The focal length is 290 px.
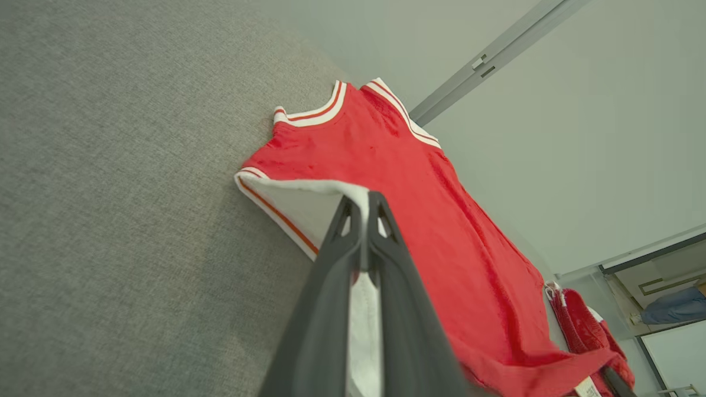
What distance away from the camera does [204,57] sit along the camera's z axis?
0.202 metres

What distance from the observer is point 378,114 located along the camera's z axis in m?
0.350

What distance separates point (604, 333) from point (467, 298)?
29.1 cm

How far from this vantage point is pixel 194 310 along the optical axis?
0.433 ft

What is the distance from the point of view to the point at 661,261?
9.720ft

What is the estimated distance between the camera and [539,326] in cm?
36.4

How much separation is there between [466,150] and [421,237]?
61.0cm

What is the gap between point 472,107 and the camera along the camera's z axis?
2.336 feet

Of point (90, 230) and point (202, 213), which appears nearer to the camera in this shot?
point (90, 230)

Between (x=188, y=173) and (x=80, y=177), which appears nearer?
(x=80, y=177)

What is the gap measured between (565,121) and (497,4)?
35.6 centimetres

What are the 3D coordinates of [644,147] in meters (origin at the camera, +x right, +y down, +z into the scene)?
(0.778, -0.134, 0.731)

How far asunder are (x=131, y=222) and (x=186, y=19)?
0.561 feet

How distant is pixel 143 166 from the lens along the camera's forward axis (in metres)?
0.142

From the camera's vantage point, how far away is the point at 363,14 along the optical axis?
578mm

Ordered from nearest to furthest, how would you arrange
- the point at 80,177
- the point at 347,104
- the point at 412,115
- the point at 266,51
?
1. the point at 80,177
2. the point at 266,51
3. the point at 347,104
4. the point at 412,115

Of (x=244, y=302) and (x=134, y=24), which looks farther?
(x=134, y=24)

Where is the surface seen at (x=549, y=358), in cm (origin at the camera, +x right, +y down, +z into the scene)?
(19.8, 16.2, 28.9)

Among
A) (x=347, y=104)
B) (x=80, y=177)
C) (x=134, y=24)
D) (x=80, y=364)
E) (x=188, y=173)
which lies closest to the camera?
(x=80, y=364)

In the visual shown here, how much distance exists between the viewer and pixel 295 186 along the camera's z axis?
13.2 cm

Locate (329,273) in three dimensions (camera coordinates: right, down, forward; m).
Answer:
(-0.006, 0.018, 0.070)

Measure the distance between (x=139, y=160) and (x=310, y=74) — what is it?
0.202m

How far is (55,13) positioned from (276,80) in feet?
0.468
